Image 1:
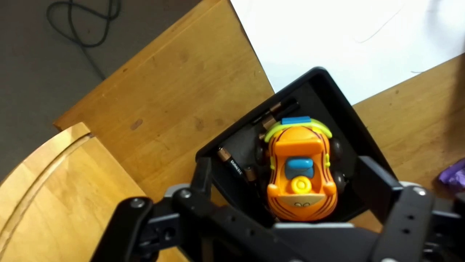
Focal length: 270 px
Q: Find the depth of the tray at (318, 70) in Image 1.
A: Approx. 26.4 cm.
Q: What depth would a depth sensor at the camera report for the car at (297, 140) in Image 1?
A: Approx. 27.0 cm.
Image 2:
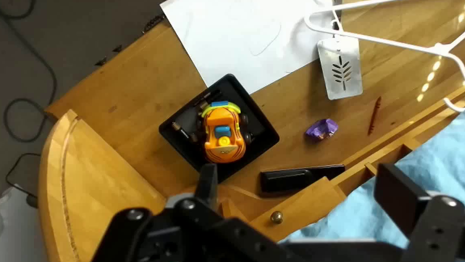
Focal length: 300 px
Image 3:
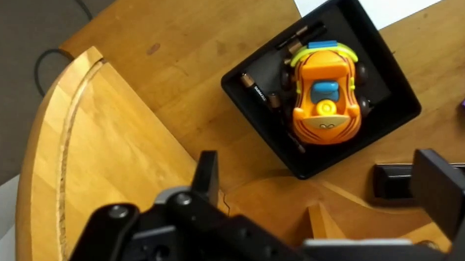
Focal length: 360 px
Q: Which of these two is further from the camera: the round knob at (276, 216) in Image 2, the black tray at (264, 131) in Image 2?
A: The black tray.
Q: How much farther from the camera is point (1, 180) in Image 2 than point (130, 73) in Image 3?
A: 94.0 cm.
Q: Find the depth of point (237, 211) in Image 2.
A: Approx. 67.5 cm.
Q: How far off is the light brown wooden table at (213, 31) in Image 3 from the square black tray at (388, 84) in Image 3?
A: Approx. 22.2 cm.
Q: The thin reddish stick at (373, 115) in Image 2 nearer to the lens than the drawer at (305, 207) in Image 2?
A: No.
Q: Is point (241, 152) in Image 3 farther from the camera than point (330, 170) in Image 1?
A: Yes.
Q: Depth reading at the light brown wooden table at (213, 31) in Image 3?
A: Approx. 43.0 cm.
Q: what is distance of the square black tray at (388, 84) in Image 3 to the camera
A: Approx. 43.2 cm.
